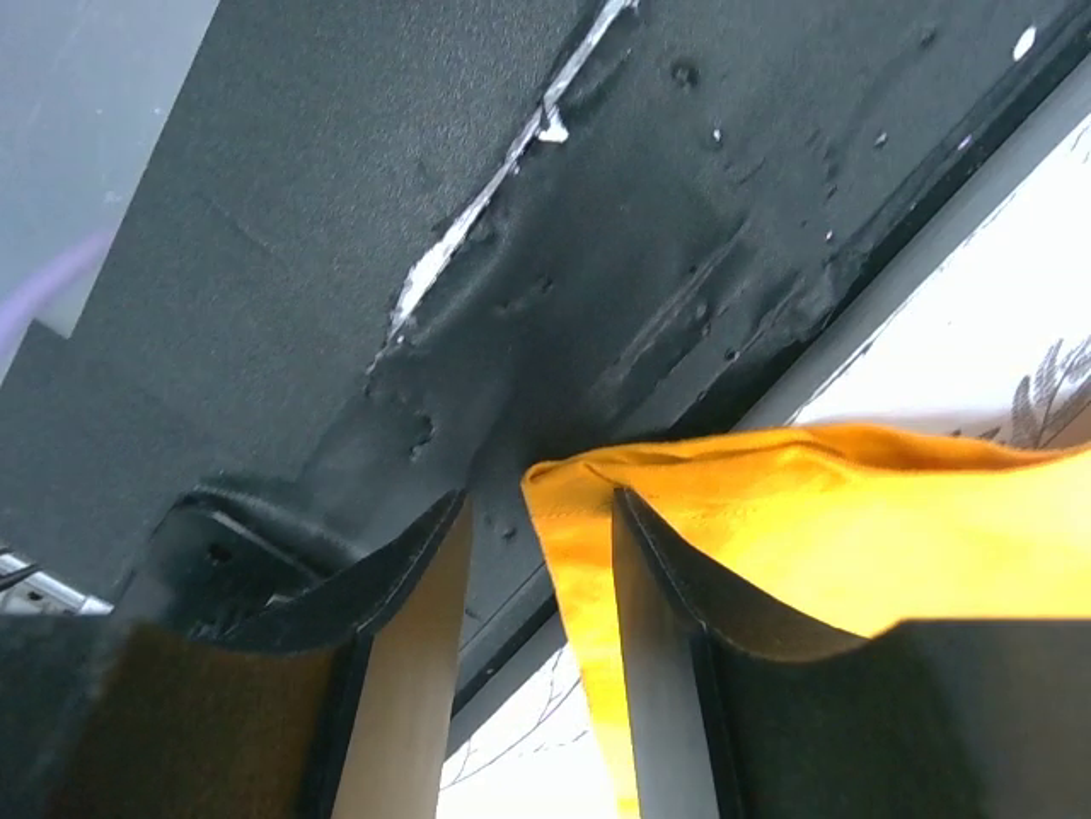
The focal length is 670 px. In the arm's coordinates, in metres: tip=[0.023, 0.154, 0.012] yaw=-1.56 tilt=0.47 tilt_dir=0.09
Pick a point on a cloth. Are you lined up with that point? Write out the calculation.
Cloth: at (873, 528)
Going straight down, the gripper lands at: (539, 503)
Gap right in the picture ≈ 0.072 m
Gap up in the picture ≈ -0.001 m
Picture right, in the arm's axes = (cos(yaw), sin(yaw)) = (cos(-1.56), sin(-1.56)) = (0.011, -1.000)
Picture up, in the arm's axes = (-sin(yaw), cos(yaw)) = (1.000, 0.011)
Move = gap right * picture right + gap up * picture up = 0.072 * (0.011, -1.000) + (-0.001) * (1.000, 0.011) = (0.000, -0.072) m
Target = tip + move = (0.023, 0.154) + (0.000, -0.072) = (0.023, 0.082) m
Distance to move = sqrt(0.000^2 + (-0.072)^2) = 0.072 m
Lined up (within 0.02 m)? 0.072 >= 0.02, so no
